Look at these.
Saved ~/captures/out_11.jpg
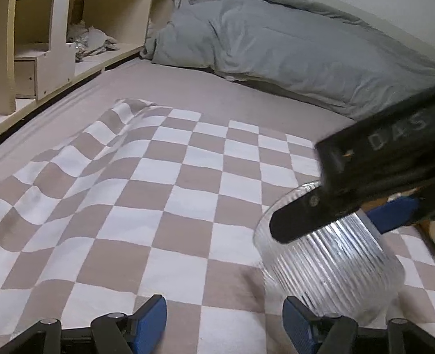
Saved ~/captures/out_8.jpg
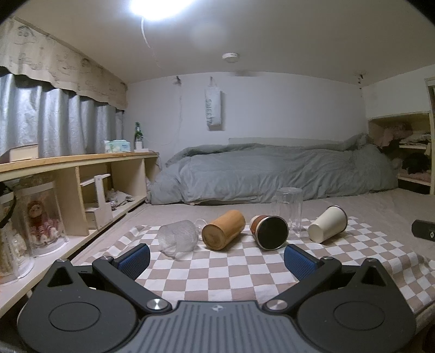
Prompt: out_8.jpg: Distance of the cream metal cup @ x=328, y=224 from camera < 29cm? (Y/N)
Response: N

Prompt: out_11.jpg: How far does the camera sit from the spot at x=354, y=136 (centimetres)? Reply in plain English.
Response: Approximately 9.7cm.

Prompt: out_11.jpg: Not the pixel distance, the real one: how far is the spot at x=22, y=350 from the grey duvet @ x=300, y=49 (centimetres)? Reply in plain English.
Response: Straight line: 101.6cm.

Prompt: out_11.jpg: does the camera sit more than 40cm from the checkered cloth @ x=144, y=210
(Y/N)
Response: N

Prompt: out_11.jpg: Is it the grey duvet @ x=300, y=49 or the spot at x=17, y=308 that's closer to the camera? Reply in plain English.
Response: That's the spot at x=17, y=308.

